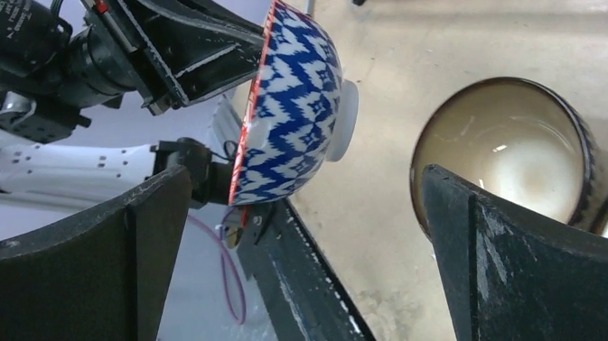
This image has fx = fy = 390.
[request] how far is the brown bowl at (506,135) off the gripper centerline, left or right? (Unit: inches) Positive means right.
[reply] 5.4
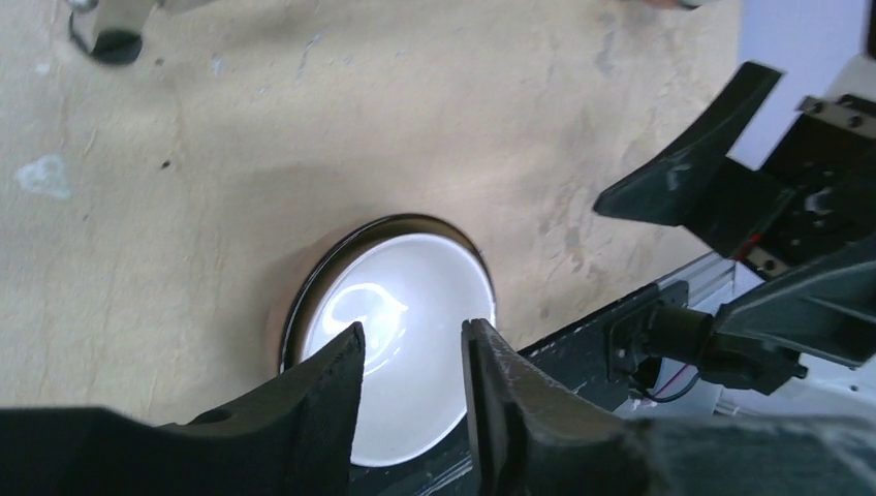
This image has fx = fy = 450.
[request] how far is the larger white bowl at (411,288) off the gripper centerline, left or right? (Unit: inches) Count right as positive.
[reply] -0.4
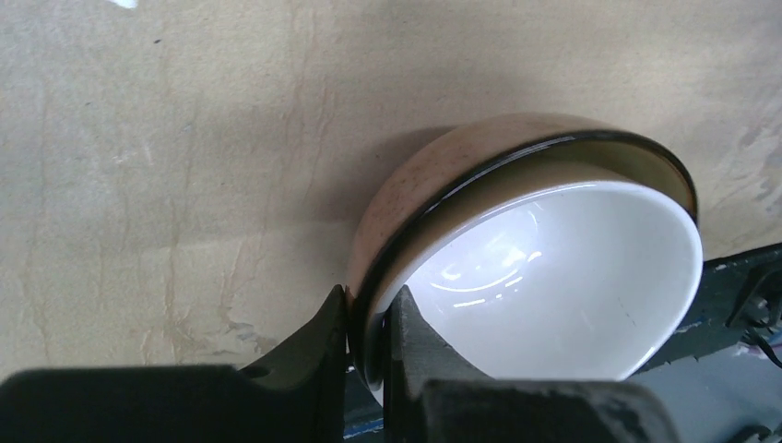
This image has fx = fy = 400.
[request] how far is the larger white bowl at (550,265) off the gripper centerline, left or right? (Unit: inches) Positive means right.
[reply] 3.1
